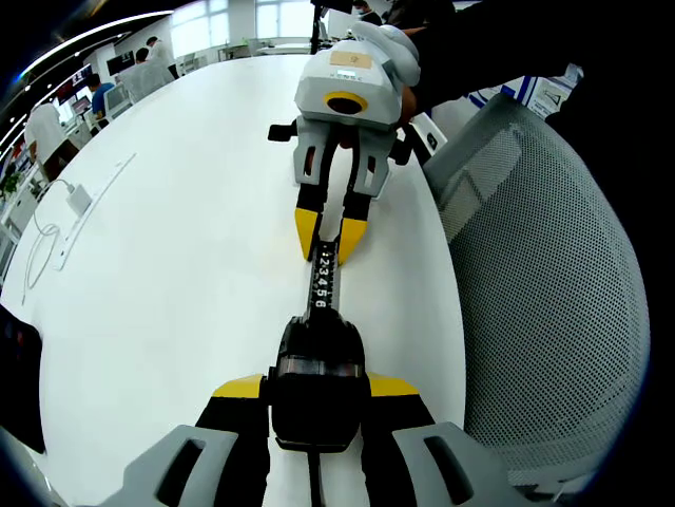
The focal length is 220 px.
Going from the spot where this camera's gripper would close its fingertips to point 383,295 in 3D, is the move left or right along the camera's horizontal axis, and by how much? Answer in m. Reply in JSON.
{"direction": "right", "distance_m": 0.050}

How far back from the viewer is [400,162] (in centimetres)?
19.2

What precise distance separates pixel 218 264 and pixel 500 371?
304mm

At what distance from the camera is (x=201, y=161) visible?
0.951 ft

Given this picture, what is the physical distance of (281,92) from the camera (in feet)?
1.540

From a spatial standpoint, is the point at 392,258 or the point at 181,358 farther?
the point at 392,258

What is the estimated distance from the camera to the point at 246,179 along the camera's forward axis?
0.269 metres

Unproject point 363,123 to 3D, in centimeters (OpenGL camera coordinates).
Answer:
(3.0, 11.8, -15.6)

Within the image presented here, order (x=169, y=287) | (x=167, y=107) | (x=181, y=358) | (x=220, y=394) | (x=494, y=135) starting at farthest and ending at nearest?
(x=167, y=107) > (x=494, y=135) > (x=169, y=287) > (x=181, y=358) > (x=220, y=394)

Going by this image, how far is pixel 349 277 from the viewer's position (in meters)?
0.212

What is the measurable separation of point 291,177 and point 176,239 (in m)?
0.163

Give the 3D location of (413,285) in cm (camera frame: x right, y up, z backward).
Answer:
(8.8, -1.9, -21.3)

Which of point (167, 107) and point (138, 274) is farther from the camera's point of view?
point (167, 107)

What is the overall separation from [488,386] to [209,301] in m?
0.290

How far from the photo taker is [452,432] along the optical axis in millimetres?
51

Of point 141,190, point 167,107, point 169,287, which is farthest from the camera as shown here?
point 167,107

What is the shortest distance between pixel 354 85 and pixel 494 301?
239 mm

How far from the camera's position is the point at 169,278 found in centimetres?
19.3

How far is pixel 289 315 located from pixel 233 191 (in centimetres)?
17.5

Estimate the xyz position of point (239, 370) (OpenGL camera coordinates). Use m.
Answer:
(-0.071, -0.085, -0.162)

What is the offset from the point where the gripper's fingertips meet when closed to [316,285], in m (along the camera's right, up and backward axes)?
(-0.012, 0.042, -0.082)

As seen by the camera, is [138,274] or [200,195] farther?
[200,195]

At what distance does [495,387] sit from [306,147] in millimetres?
292

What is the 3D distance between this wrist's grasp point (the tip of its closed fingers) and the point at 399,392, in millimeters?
44

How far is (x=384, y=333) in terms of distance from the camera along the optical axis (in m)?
0.188

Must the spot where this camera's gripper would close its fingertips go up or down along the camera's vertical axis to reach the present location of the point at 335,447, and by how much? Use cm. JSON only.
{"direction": "down", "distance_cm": 2.6}

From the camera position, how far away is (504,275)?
18.9 centimetres
